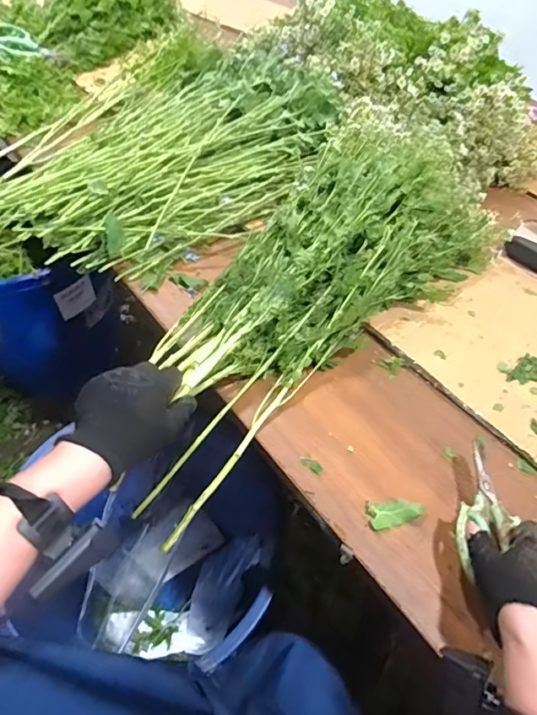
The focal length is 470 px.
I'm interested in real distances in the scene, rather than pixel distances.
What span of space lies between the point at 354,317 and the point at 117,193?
43.1 centimetres

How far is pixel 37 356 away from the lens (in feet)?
4.34

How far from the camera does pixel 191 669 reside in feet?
1.97

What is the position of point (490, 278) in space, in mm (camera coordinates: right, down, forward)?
(367, -130, 775)

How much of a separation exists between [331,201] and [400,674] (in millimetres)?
863

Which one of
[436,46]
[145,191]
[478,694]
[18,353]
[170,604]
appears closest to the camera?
[478,694]

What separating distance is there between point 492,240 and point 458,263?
0.08 metres

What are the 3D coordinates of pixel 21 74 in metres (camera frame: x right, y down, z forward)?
(-0.556, -0.638, 1.057)

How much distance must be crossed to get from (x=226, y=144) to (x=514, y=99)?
531mm

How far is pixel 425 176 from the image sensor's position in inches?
27.77

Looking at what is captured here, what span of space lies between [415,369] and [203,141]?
559mm

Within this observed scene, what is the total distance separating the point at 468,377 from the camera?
24.92 inches

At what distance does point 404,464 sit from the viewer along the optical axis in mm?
556

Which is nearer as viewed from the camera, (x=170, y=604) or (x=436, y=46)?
(x=436, y=46)

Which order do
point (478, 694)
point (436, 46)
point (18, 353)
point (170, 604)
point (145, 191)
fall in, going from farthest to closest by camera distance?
point (18, 353) > point (170, 604) > point (436, 46) > point (145, 191) > point (478, 694)

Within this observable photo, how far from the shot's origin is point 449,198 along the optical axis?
72.3 centimetres

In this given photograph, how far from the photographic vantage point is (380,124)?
2.666 feet

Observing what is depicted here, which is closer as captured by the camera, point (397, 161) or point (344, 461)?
point (344, 461)

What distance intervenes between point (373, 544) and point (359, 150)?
608mm

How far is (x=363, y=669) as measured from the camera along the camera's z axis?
959mm

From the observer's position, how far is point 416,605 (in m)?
0.46

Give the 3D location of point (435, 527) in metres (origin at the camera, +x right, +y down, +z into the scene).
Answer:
(0.181, 0.184, 0.509)

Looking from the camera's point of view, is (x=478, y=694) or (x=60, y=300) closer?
(x=478, y=694)
